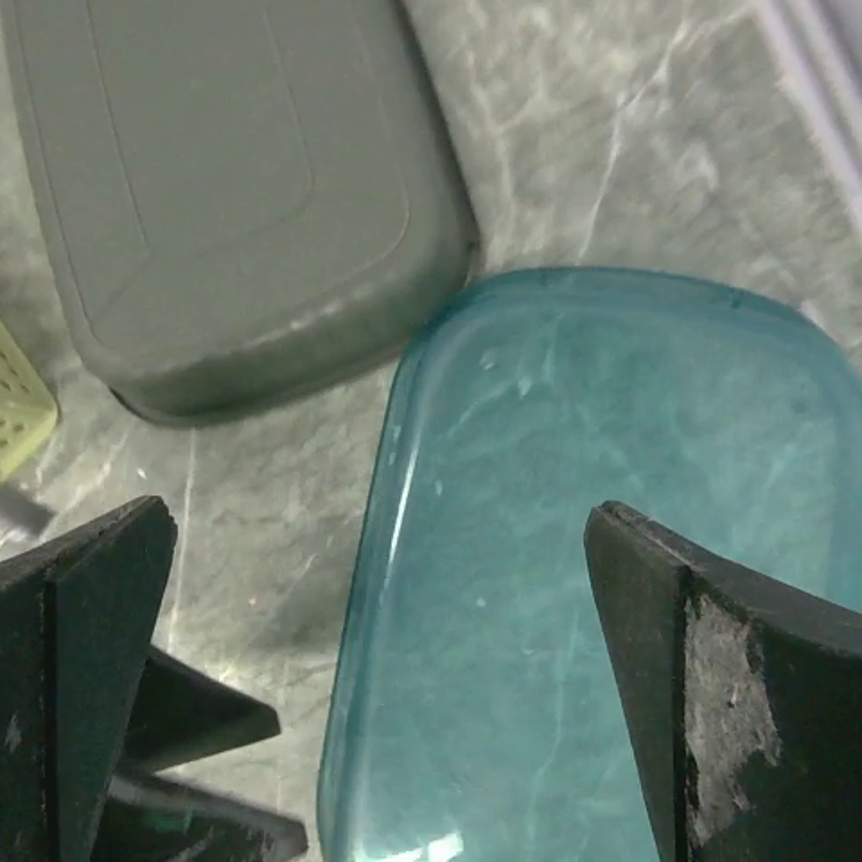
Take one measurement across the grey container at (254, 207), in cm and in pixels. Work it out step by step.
True size ≈ 23.9 cm
Edge pixels: (41, 225), (446, 132)
Size in pixels = sqrt((446 - 41)^2 + (225 - 132)^2) = 416 px
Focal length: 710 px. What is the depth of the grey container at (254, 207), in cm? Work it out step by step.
Depth = focal length * true size / size in pixels = 710 * 23.9 / 416 = 40.8 cm
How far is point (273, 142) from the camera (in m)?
0.384
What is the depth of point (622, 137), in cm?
40.8
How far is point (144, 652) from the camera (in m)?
0.132
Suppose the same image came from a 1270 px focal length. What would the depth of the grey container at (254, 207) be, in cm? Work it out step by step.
Depth = focal length * true size / size in pixels = 1270 * 23.9 / 416 = 73.0 cm
